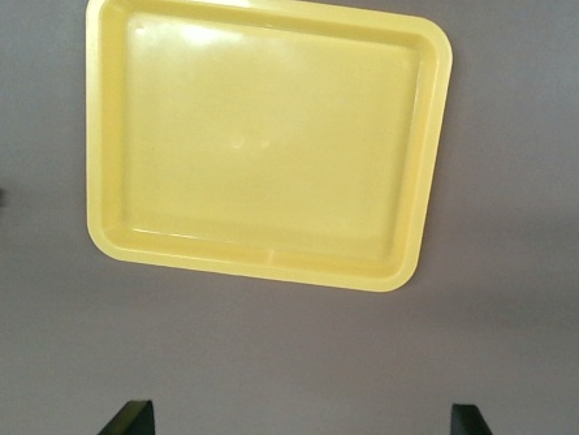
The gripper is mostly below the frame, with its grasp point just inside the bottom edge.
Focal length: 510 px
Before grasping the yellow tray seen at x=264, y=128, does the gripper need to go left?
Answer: yep
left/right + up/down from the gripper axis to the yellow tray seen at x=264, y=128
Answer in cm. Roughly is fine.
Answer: left 6cm; up 12cm
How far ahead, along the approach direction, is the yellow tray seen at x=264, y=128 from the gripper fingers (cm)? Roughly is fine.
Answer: 36cm
